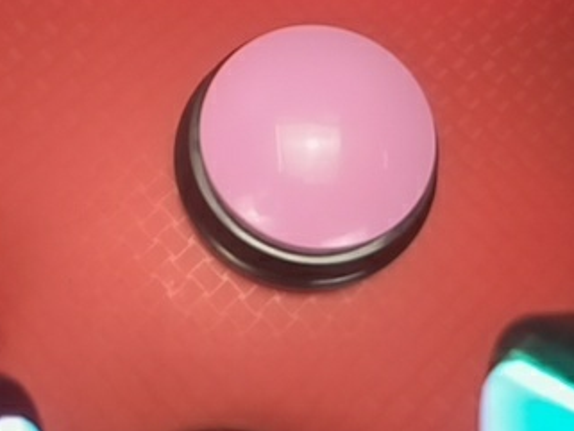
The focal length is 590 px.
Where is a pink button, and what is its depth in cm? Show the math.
Location: (315, 122)
Endpoints: (201, 139), (435, 139)
Size in the image = 435 − 201 = 234 px
Real size ≈ 6.9 cm
Distance = focal length × real size / size in the image = 590 × 6.9 / 234 = 17.4 cm
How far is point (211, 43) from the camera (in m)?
0.21
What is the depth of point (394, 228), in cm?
17.3
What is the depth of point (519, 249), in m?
0.20
